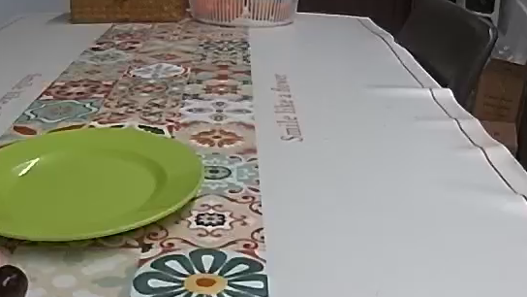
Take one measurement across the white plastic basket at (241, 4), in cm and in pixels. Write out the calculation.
Physical size ≈ 23.4 cm
Opposite edges: (188, 0), (297, 4)
Size in the image = sqrt((297 - 188)^2 + (4 - 0)^2) = 109 px
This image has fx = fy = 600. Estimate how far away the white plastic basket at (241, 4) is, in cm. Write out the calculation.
Depth = focal length * physical size / size in the image = 600 * 23.4 / 109 = 128.8 cm
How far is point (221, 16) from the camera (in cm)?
119.9
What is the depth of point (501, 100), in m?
2.075
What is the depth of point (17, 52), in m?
1.015
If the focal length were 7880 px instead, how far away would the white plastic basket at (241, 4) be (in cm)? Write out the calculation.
Depth = focal length * physical size / size in the image = 7880 * 23.4 / 109 = 1691.7 cm
